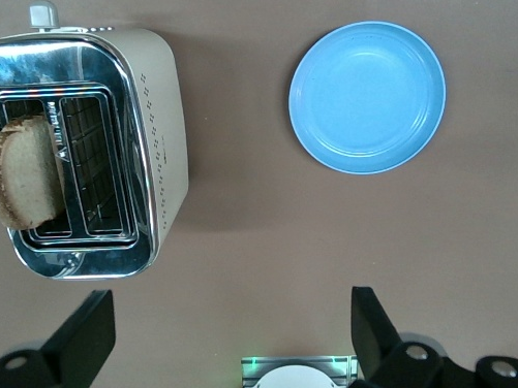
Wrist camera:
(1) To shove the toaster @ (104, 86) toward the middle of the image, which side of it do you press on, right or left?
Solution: left
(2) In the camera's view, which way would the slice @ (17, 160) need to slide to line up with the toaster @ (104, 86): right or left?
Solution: right
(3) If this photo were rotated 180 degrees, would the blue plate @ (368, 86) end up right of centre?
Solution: no
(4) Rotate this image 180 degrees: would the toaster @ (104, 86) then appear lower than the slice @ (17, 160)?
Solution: yes
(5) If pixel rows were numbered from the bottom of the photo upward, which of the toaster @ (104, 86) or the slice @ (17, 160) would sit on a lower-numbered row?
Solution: the slice
